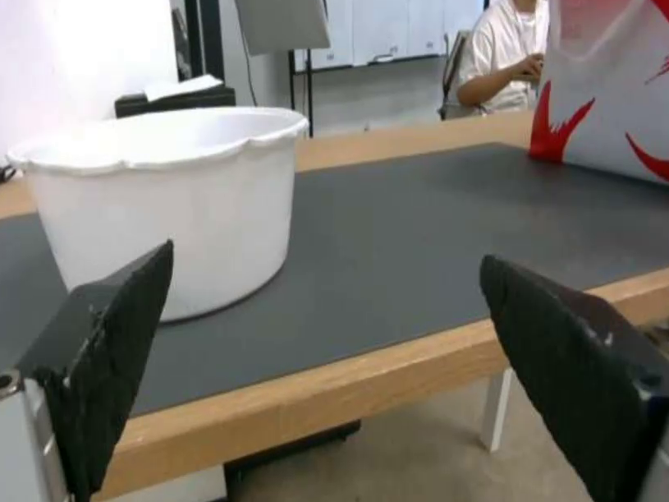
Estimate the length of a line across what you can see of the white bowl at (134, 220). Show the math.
Actual size ≈ 18.8 cm
Opposite edges: (46, 235), (291, 196)
Size in pixels = √((291 - 46)² + (235 - 196)²) = 248 px
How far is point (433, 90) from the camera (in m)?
3.381
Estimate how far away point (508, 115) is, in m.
0.983
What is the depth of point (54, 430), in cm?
8.0
